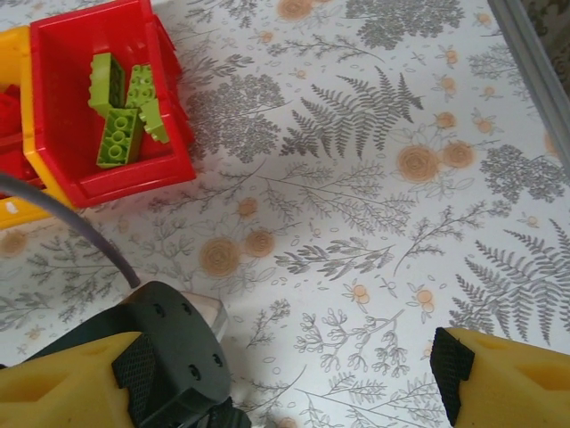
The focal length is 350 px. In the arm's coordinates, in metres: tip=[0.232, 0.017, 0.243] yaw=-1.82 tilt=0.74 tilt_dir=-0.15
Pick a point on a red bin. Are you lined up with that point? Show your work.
Red bin: at (117, 183)
Spot straight below the gripper: (313, 327)
Gap right in the picture ≈ -0.179 m
Gap up in the picture ≈ 0.133 m
Picture right, in the arm's axes = (cos(yaw), sin(yaw)) = (cos(-1.82), sin(-1.82)) = (-0.247, -0.969)
Picture up, in the arm's axes = (-sin(yaw), cos(yaw)) = (0.969, -0.247)
Move = gap right × picture right + gap up × picture up = -0.179 × (-0.247, -0.969) + 0.133 × (0.969, -0.247) = (0.173, 0.141) m
Target = tip + move = (0.232, 0.017) + (0.173, 0.141) = (0.405, 0.158) m
Distance to move = √(0.173² + 0.141²) = 0.223 m
Lined up (within 0.02 m)? 0.223 ≥ 0.02, so no
